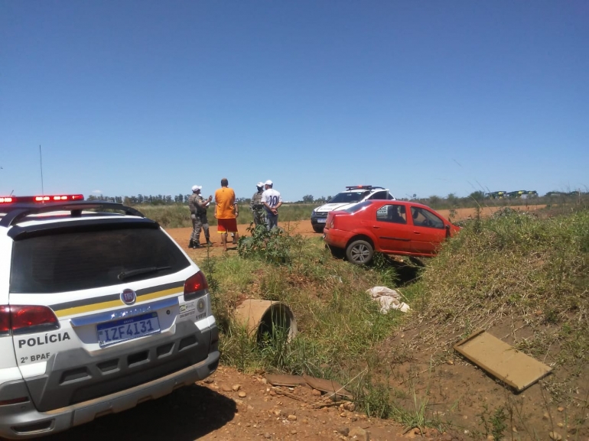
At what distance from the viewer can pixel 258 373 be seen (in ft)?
17.1

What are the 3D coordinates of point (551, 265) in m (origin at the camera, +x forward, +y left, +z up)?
(6.22, -3.42, -0.60)

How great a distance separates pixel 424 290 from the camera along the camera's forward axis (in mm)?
7816

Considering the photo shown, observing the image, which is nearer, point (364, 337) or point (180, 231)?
point (364, 337)

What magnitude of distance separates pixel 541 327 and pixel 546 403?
1.14 meters

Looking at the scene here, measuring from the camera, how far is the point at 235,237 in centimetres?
1298

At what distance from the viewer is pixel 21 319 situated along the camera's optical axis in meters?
2.81

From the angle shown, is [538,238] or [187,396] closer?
[187,396]

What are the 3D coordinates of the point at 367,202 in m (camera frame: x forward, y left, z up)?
(10.94, -1.70, 0.43)

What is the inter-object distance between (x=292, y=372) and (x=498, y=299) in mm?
2967

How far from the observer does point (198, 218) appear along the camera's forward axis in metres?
12.8

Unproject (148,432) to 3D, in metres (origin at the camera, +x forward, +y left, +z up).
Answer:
(3.73, 1.17, -1.69)

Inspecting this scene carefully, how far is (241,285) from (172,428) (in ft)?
11.3

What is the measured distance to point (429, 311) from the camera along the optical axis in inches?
269

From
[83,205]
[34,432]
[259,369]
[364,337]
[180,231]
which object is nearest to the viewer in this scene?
[34,432]

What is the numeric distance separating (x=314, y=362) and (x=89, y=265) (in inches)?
125

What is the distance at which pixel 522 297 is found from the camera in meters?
6.05

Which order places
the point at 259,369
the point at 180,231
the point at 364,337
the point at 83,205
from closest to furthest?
the point at 83,205, the point at 259,369, the point at 364,337, the point at 180,231

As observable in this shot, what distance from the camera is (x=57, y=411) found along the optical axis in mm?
2879

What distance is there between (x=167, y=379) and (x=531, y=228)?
6.10 m

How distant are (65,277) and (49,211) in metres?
0.81

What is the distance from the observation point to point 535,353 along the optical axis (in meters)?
5.27

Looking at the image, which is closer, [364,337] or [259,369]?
[259,369]
